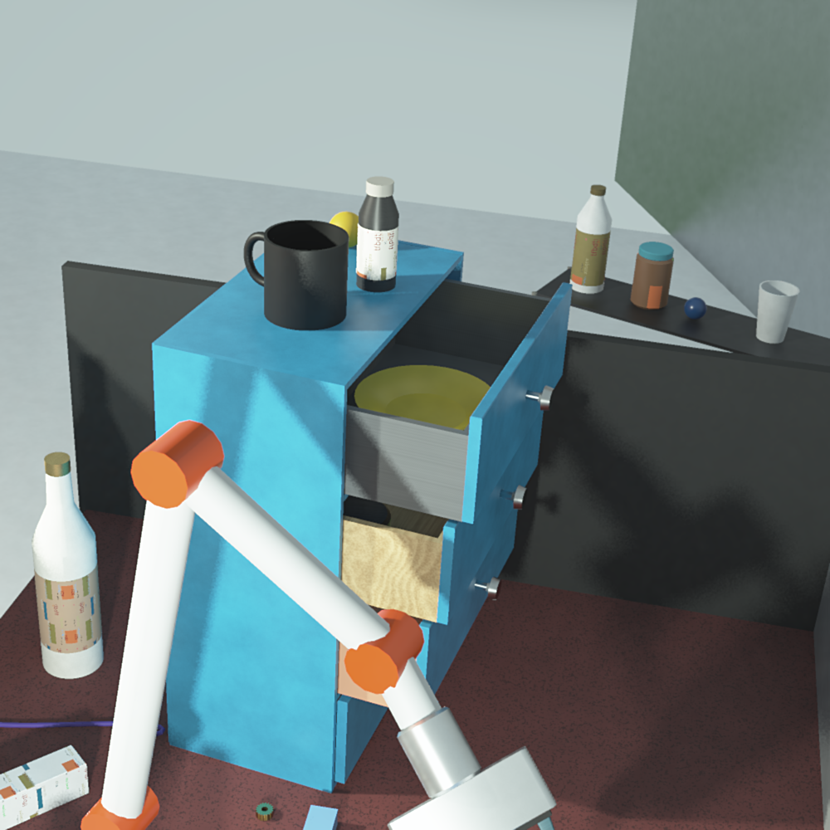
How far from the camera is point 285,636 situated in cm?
155.0

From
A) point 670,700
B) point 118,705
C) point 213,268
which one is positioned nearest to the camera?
point 118,705

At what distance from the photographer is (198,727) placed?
65.40 inches

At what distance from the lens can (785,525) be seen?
188.7 centimetres

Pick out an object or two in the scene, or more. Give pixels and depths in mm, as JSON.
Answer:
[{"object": "bottle", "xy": [66, 579], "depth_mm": 1715}]

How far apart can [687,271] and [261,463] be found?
13.773 feet

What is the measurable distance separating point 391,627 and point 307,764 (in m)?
0.416

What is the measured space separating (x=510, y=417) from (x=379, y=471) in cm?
15.6

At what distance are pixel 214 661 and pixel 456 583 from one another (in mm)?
316

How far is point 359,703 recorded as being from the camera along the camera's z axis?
1.628 m

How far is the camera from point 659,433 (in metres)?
1.864

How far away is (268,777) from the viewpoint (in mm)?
1652

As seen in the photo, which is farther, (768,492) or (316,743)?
(768,492)

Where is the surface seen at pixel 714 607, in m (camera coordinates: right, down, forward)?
(0.417, 0.268, 1.971)

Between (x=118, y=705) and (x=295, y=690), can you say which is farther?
(x=295, y=690)

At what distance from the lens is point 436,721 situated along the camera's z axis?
49.51 inches

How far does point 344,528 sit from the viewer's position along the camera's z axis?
4.831ft

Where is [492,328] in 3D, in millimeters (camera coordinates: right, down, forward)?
(93, -104, 1703)
